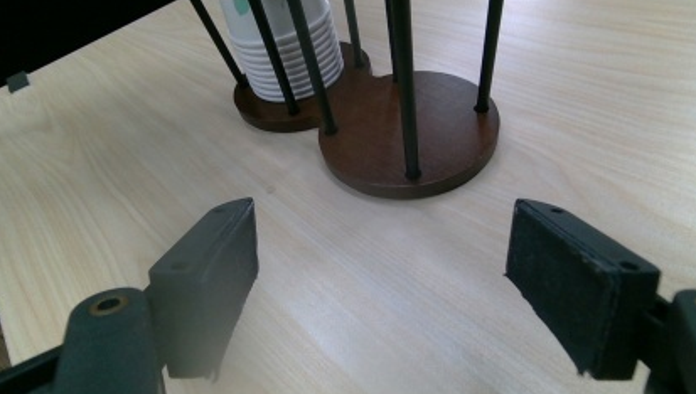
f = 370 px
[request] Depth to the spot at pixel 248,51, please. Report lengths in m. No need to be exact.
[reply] 0.23
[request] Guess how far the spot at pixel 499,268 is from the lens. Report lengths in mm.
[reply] 161
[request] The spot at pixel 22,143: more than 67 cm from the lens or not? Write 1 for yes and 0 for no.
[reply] 0
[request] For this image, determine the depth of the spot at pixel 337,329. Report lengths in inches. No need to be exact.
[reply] 6
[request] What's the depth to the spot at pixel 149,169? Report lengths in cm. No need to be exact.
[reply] 26
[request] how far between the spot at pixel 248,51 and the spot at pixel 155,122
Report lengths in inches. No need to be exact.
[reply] 5
